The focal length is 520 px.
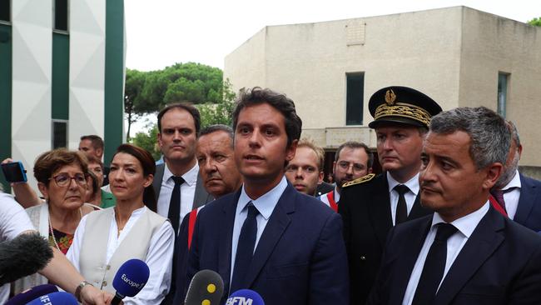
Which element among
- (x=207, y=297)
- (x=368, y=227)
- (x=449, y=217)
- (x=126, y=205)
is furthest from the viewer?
(x=126, y=205)

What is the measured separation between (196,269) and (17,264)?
0.95 metres

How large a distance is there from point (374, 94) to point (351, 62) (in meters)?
19.5

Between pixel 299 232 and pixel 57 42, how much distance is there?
12078 mm

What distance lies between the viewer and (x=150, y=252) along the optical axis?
141 inches

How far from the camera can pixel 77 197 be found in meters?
4.10

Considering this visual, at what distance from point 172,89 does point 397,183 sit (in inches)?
1820

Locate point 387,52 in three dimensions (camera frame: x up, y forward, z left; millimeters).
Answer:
(4170, 21766, -4903)

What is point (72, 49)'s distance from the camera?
511 inches

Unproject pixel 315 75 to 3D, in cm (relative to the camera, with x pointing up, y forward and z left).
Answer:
(339, 2289, -196)

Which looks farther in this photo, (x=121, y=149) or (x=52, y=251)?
(x=121, y=149)

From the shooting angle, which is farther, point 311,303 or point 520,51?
point 520,51

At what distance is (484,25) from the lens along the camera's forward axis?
21625 millimetres

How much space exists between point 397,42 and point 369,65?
4.70 ft

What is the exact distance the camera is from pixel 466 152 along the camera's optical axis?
2.22 metres

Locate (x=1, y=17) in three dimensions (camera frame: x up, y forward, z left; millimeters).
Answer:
(3094, 11875, 6159)

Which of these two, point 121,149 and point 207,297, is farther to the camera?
point 121,149

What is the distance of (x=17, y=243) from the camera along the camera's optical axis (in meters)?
1.94

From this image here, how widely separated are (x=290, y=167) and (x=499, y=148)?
315 centimetres

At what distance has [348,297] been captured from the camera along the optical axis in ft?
7.93

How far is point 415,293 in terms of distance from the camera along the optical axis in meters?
2.25

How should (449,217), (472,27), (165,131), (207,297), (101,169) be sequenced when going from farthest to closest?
(472,27) > (101,169) > (165,131) > (449,217) > (207,297)

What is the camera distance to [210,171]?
3762mm
